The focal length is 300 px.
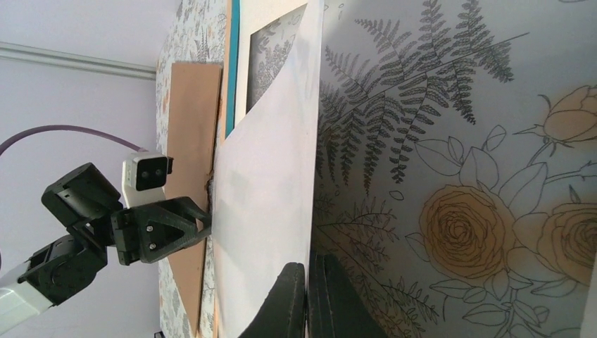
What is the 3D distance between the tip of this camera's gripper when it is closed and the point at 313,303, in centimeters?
2.9

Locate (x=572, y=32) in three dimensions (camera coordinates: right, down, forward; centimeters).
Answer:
(8.7, -4.5, 9.6)

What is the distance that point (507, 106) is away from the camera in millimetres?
112

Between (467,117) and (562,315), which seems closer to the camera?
(562,315)

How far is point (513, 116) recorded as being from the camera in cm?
11.0

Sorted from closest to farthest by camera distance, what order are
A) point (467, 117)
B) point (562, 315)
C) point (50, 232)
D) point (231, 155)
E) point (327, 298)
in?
point (327, 298) → point (562, 315) → point (467, 117) → point (231, 155) → point (50, 232)

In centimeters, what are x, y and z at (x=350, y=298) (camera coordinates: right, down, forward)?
(1.1, 2.7, 6.3)

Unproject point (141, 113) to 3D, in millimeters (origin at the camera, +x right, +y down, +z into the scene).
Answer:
(-447, -163, 846)

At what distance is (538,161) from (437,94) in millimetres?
49

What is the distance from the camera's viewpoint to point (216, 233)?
36.3cm

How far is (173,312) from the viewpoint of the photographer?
0.625 meters

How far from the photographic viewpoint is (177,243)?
341mm

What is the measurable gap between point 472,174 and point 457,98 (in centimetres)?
3.3

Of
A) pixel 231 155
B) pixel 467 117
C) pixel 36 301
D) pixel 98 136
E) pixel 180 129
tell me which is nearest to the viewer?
pixel 467 117

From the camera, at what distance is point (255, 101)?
288 mm

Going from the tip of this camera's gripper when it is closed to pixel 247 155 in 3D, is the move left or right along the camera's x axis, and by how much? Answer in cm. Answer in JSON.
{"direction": "left", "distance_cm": 5.0}

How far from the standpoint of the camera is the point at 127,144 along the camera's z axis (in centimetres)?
81.9

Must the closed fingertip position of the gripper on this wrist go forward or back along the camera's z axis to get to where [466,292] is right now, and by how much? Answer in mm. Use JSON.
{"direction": "forward", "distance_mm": 29}

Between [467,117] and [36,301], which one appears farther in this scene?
[36,301]

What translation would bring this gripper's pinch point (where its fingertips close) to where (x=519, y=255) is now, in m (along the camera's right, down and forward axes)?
(0.078, -0.004, 0.013)

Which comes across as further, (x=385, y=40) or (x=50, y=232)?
(x=50, y=232)

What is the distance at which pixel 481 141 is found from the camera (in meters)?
0.119

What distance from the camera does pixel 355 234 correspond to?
0.179m

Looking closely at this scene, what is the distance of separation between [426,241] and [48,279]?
17.69 inches

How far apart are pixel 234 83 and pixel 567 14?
266mm

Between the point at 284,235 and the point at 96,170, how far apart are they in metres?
0.320

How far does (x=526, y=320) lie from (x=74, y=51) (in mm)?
971
